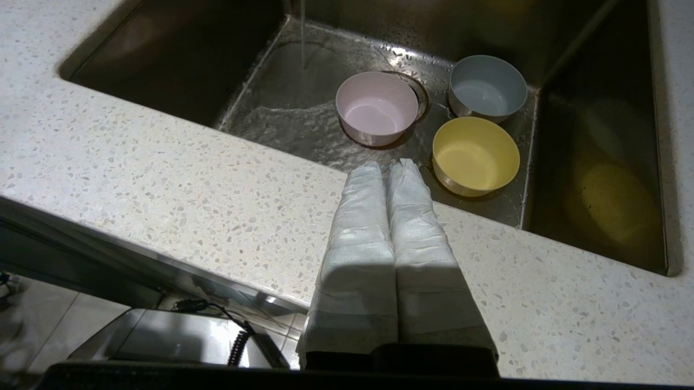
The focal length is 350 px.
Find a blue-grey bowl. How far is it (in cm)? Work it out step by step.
Pixel: (487, 86)
Opposite edges: (449, 77), (526, 98)
Size in pixels = √((526 - 449)² + (98 - 77)²) = 80 px
Actual size ≈ 12.4 cm
Depth = focal length × actual size / size in pixels = 350 × 12.4 / 80 = 54.2 cm
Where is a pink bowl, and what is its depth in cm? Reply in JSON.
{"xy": [377, 108], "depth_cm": 56.5}
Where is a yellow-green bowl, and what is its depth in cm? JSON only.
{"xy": [475, 155], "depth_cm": 52.4}
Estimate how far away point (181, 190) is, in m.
0.245
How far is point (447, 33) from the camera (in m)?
0.581
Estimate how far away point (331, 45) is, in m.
0.638
